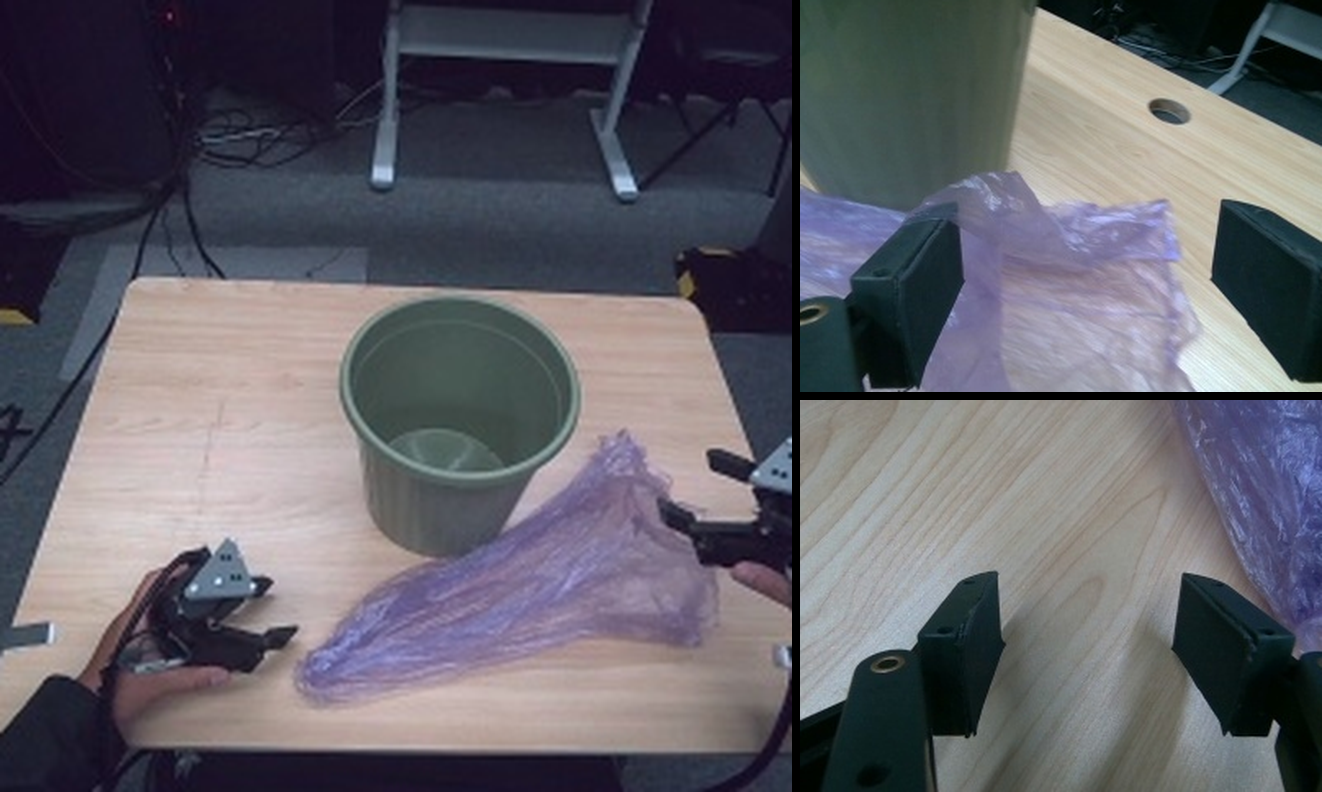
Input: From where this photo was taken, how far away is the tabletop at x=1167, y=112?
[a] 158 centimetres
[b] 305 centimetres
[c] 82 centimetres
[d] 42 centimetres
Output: d
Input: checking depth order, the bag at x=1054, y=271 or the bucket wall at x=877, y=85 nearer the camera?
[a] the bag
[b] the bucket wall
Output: b
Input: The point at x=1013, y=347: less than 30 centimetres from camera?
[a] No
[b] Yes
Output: b
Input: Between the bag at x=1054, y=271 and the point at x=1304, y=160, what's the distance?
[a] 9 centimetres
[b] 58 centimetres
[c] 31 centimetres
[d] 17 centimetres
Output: c
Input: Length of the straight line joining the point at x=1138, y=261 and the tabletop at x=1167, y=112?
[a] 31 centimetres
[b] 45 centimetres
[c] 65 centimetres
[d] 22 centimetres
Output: d
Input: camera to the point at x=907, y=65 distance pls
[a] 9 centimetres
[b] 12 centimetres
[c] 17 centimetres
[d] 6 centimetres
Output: c
